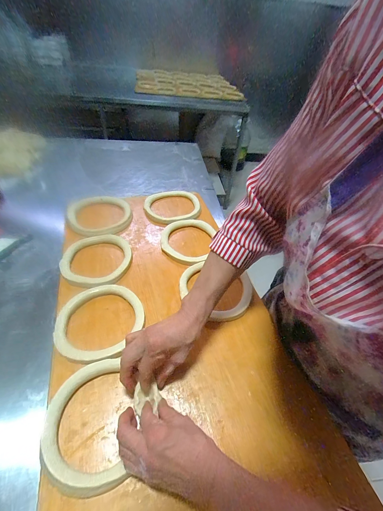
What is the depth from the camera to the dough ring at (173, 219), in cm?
70.9
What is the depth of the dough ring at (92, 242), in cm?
53.4
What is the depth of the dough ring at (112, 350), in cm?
43.7
